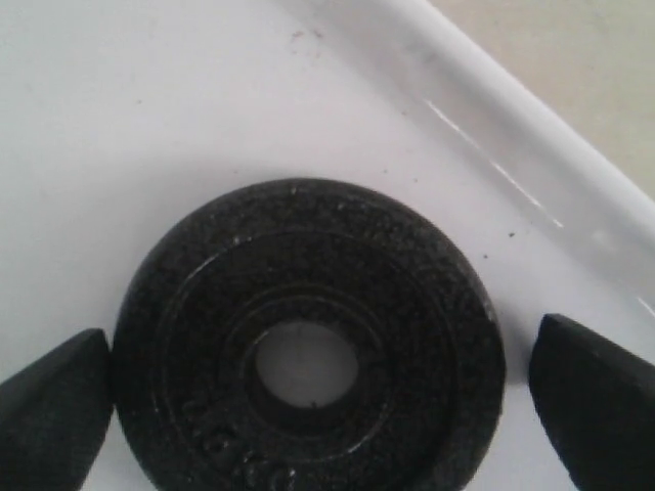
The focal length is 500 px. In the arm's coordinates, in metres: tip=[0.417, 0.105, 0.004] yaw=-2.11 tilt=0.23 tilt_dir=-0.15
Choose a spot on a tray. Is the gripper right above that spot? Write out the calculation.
Tray: pixel (154, 101)
Going straight down, the gripper lands at: (332, 357)
Error right in the image ≈ -0.046 m
Error up in the image ≈ 0.061 m
Image right, in the arm's axes = (cos(yaw), sin(yaw)) = (cos(-2.11), sin(-2.11)) = (-0.513, -0.858)
Image up, in the arm's axes = (-sin(yaw), cos(yaw)) = (0.858, -0.513)
Move = error right * image right + error up * image up = -0.046 * (-0.513, -0.858) + 0.061 * (0.858, -0.513) = (0.076, 0.008) m
New position = tip + move = (0.417, 0.105) + (0.076, 0.008) = (0.493, 0.113) m
Length of the move = sqrt(0.076^2 + 0.008^2) = 0.076 m
Lined up (within 0.02 m)? 0.076 >= 0.02, so no
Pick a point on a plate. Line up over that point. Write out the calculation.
Plate: pixel (410, 277)
Going straight down, the gripper lands at: (332, 357)
Error right in the image ≈ 0.017 m
Error up in the image ≈ 0.022 m
Image right, in the arm's axes = (cos(yaw), sin(yaw)) = (cos(-2.11), sin(-2.11)) = (-0.513, -0.858)
Image up, in the arm's axes = (-sin(yaw), cos(yaw)) = (0.858, -0.513)
Move = error right * image right + error up * image up = 0.017 * (-0.513, -0.858) + 0.022 * (0.858, -0.513) = (0.010, -0.026) m
New position = tip + move = (0.417, 0.105) + (0.010, -0.026) = (0.427, 0.079) m
Length of the move = sqrt(0.010^2 + (-0.026)^2) = 0.028 m
Lined up before moving (within 0.02 m)? 0.028 >= 0.02, so no
